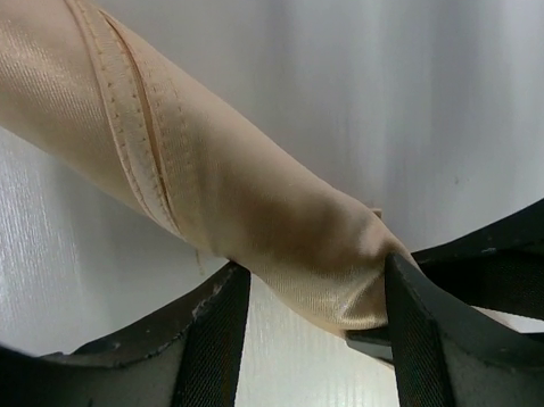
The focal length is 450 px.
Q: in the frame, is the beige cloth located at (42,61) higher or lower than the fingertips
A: Higher.
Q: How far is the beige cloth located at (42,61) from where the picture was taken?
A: 0.102 m.
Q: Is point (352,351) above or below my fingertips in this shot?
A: Below.
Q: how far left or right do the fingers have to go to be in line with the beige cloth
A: 0.062 m left.
